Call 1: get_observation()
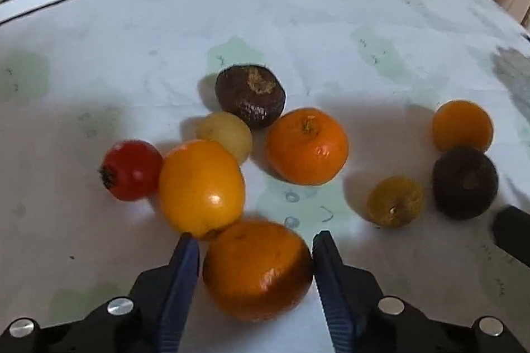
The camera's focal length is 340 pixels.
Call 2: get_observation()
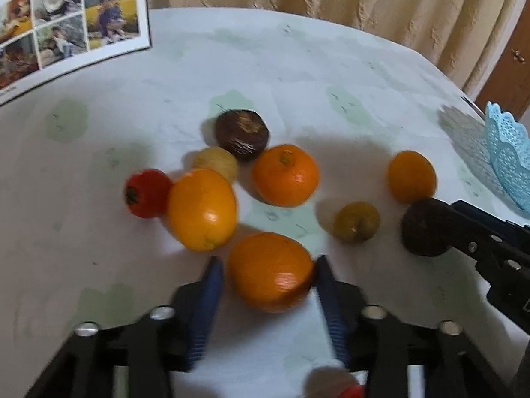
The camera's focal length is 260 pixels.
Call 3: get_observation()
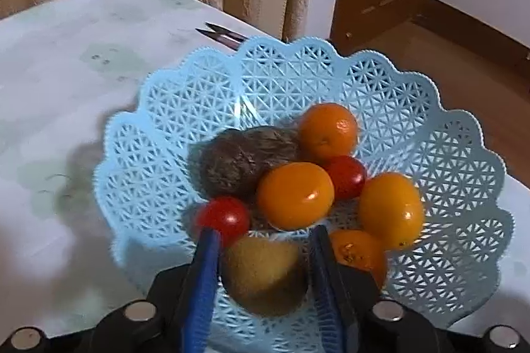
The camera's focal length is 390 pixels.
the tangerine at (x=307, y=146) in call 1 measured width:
40 mm
